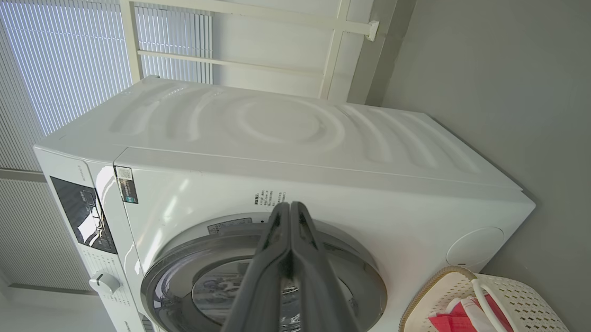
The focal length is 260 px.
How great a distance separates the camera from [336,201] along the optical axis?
0.423 m

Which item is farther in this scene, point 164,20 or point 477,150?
point 164,20

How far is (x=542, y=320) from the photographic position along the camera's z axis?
0.377 metres

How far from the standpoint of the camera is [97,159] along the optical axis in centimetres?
36.7

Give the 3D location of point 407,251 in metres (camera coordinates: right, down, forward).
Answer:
(0.209, 0.161, 0.493)

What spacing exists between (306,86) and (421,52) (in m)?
0.513

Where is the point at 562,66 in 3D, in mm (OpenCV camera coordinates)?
(460, -172, 449)

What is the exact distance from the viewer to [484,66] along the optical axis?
628 millimetres

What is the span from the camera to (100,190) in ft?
1.294

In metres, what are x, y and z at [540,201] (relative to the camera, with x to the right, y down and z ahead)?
(0.437, 0.063, 0.470)

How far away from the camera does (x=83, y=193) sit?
0.399 meters

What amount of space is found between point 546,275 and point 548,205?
12.0 centimetres

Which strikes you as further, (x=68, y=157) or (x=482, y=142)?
(x=482, y=142)

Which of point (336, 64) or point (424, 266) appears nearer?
point (424, 266)

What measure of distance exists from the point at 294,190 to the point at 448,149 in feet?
1.240

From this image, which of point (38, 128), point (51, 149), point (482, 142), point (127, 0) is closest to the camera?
point (51, 149)

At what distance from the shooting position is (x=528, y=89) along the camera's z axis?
0.513m

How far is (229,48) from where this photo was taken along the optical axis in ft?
3.758

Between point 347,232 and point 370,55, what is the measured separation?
3.023 ft

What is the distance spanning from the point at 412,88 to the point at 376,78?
0.193 m

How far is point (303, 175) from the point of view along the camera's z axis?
1.355 feet

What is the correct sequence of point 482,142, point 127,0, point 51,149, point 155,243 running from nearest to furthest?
1. point 51,149
2. point 155,243
3. point 482,142
4. point 127,0

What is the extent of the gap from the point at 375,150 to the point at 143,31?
116.0 cm
